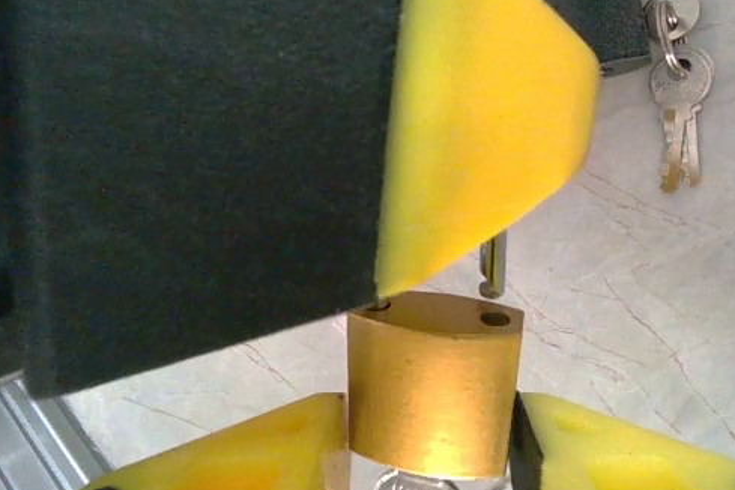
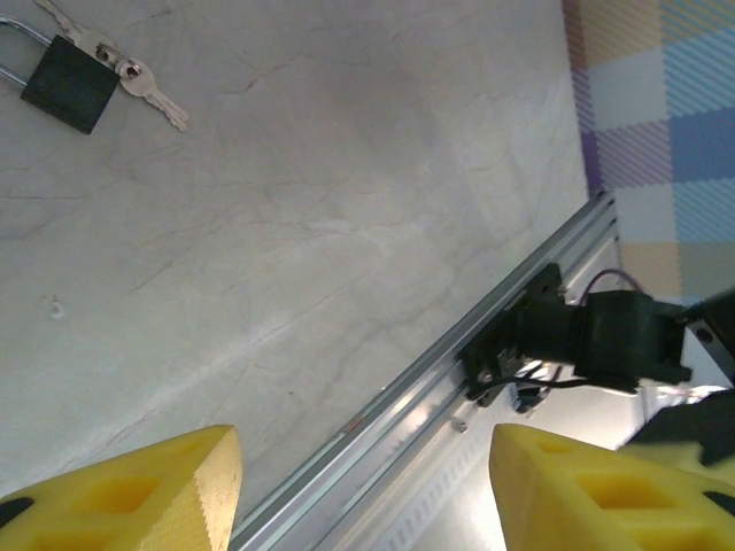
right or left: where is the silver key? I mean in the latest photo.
left
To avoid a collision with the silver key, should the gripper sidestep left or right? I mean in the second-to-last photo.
left
